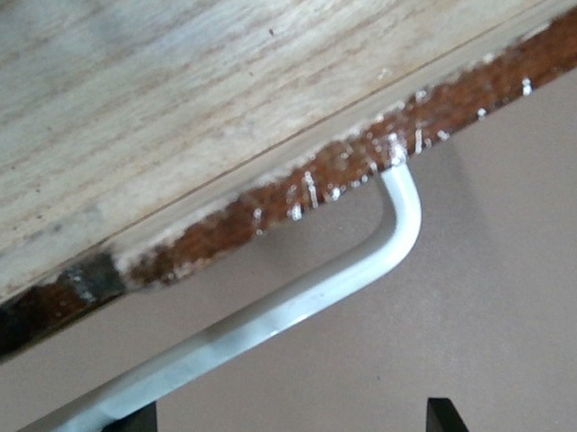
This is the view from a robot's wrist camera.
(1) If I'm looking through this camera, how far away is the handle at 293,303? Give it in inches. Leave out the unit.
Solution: 5.1
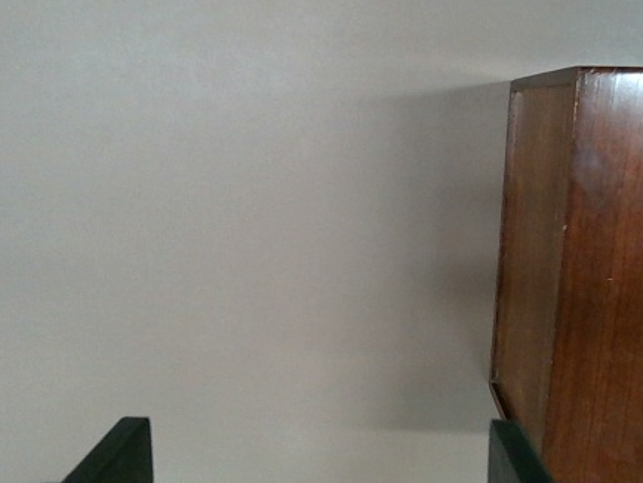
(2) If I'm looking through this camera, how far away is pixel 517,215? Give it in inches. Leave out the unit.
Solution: 21.6
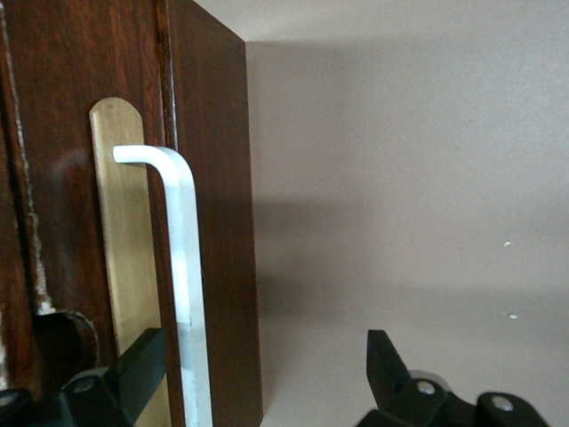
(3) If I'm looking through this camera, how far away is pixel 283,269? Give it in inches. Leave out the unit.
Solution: 12.0
